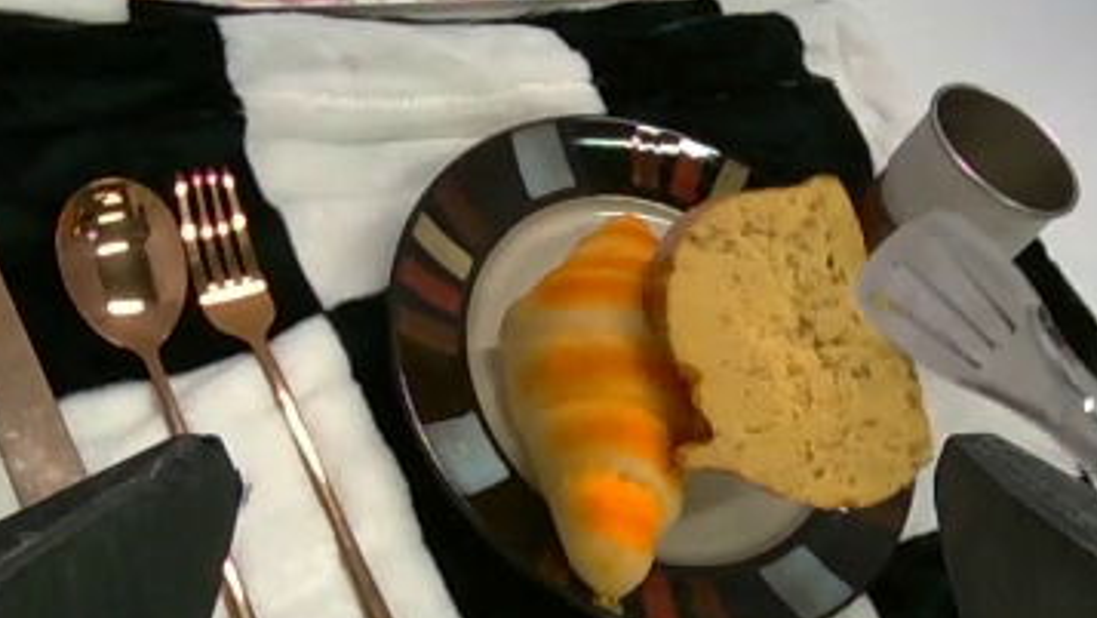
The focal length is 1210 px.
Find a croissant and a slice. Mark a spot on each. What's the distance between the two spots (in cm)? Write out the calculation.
Croissant: at (600, 410), depth ≈ 39.8 cm
Slice: at (812, 404), depth ≈ 40.3 cm
Offset across the image ≈ 7.1 cm
Depth offset = 40.3 - 39.8 = 0.5 cm
Straight-line distance = √(offset across the image² + depth offset²) = √(7.1² + 0.5²) = 7.1 cm
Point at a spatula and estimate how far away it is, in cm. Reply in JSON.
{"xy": [941, 293], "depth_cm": 39.3}
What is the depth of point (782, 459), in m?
0.396
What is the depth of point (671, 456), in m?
0.400
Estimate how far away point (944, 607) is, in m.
0.476
